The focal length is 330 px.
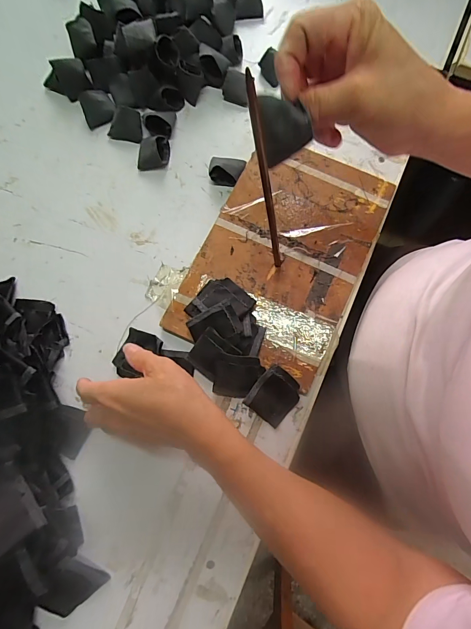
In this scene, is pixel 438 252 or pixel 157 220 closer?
pixel 438 252

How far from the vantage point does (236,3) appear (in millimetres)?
465

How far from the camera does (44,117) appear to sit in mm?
486

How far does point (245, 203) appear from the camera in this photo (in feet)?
1.319

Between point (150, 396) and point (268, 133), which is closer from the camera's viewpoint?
point (268, 133)

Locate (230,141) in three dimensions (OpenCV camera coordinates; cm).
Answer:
(0.0, -22.4, 44.0)

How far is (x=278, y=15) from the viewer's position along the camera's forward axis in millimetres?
478

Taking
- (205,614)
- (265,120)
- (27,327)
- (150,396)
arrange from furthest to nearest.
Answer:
(27,327), (205,614), (150,396), (265,120)

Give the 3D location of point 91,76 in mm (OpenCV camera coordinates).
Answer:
(-177, -305, 467)

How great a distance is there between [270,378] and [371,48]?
10.86 inches

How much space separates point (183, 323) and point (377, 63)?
0.282 meters

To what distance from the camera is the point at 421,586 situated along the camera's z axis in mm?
206

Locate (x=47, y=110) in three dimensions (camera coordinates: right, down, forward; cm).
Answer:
(-24.0, -26.9, 48.9)

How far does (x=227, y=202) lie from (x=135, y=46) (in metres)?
0.219

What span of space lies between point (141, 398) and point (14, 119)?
1.424ft

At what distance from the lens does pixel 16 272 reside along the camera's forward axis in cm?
43.5

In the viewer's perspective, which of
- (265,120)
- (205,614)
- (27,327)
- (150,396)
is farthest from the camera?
(27,327)

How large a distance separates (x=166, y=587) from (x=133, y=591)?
0.032 meters

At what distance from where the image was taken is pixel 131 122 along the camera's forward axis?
44.3 centimetres

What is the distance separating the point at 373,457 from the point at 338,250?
0.756ft

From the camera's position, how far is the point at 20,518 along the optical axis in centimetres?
29.8

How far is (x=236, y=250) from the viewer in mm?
390
